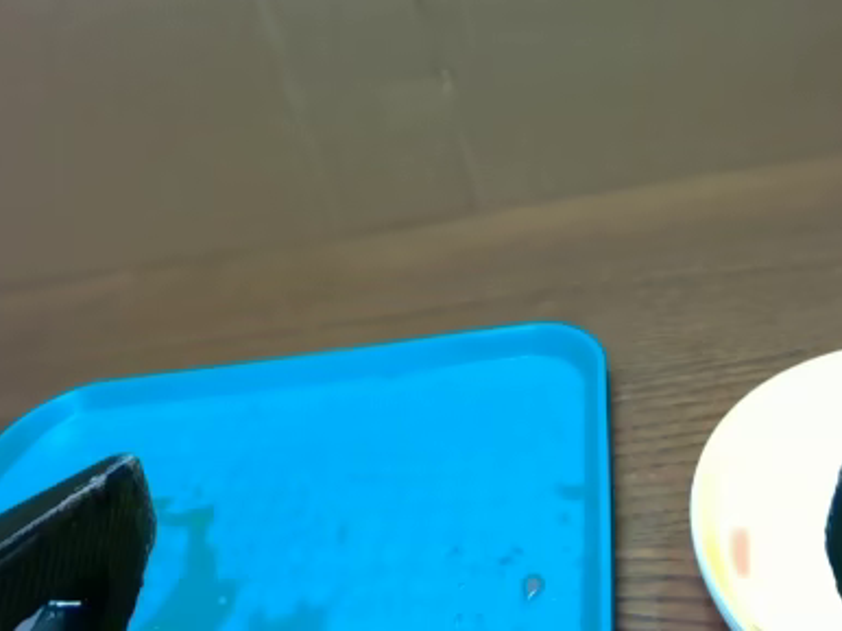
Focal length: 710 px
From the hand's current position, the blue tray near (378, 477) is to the left.
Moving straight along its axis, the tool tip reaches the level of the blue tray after 21.1 centimetres.
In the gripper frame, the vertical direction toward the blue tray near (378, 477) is down.
